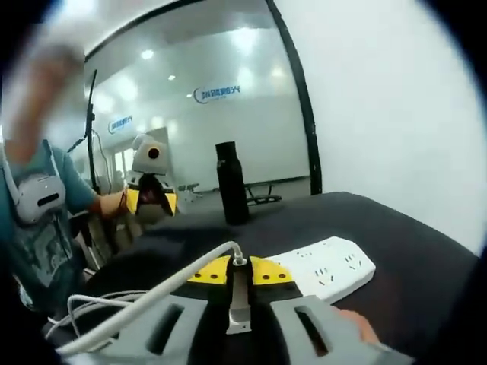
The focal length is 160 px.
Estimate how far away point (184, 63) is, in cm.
68.4
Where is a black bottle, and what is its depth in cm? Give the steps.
Position in the image: (229, 167)
Opposite edges: (219, 185), (243, 181)
Size in the image = √((243 - 219)² + (185 - 181)²) = 24 px
True size ≈ 5.9 cm
Depth = focal length · true size / size in the image = 160 · 5.9 / 24 = 39.3 cm
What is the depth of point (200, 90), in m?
0.714
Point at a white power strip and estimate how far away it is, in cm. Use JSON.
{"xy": [329, 269], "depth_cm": 14.7}
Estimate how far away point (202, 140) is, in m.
0.759
